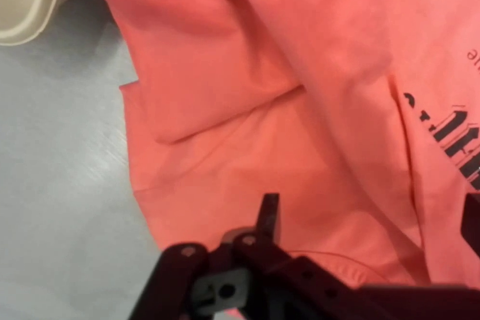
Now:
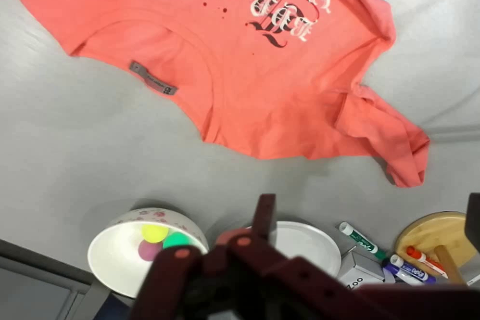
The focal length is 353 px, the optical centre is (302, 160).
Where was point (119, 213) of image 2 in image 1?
out of view
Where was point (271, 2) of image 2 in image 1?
out of view
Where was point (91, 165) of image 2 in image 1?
out of view
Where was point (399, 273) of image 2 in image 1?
out of view
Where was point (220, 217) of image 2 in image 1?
out of view
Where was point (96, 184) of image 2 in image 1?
out of view
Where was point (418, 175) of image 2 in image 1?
out of view
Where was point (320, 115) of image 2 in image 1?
out of view
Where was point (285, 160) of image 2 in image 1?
out of view
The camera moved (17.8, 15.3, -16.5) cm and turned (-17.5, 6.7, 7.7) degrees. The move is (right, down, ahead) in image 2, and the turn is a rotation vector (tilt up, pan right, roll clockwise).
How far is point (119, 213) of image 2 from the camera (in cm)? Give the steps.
Same point in image 1: out of view, so can't triangulate
Estimated depth ≈ 56.5 cm
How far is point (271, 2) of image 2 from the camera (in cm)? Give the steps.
Same point in image 1: out of view, so can't triangulate
Estimated depth ≈ 40.8 cm
